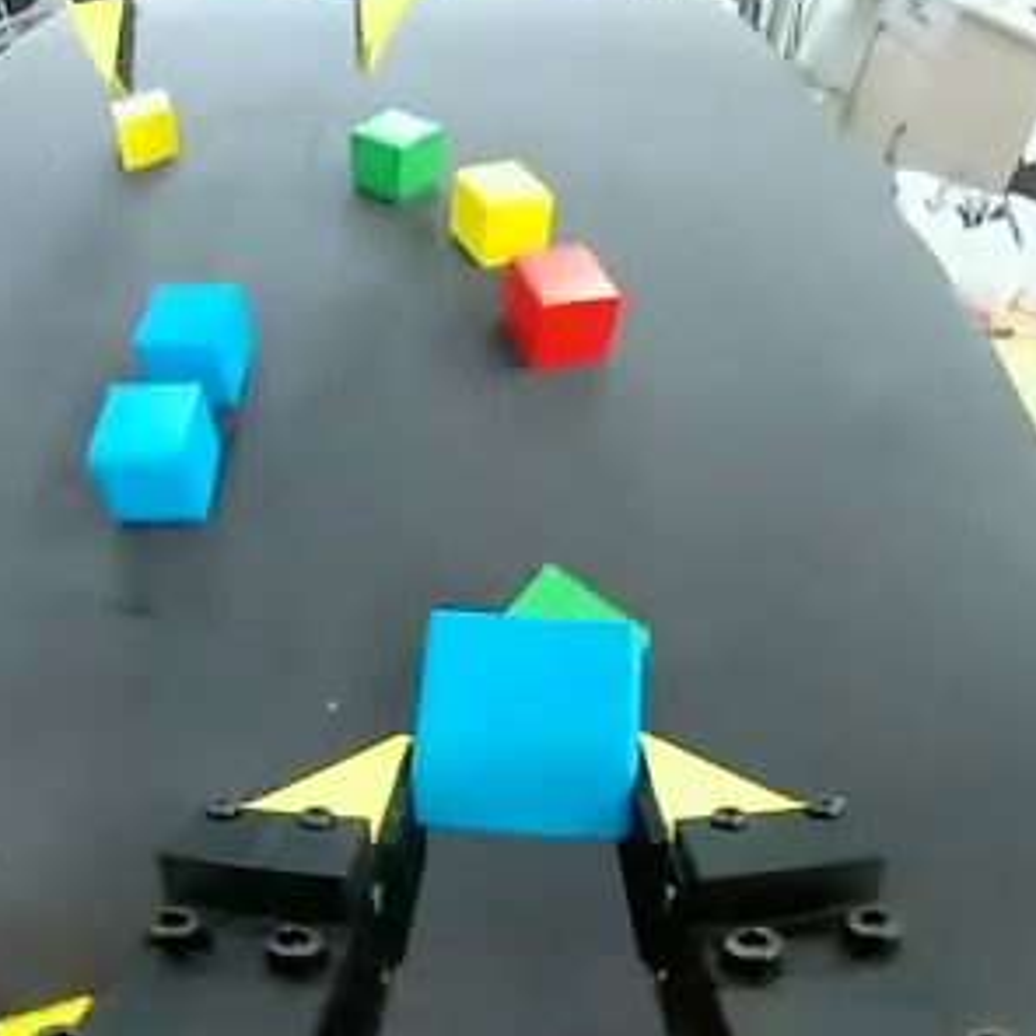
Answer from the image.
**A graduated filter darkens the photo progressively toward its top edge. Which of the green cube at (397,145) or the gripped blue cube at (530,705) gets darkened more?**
the green cube

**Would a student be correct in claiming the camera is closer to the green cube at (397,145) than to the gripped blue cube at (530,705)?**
no

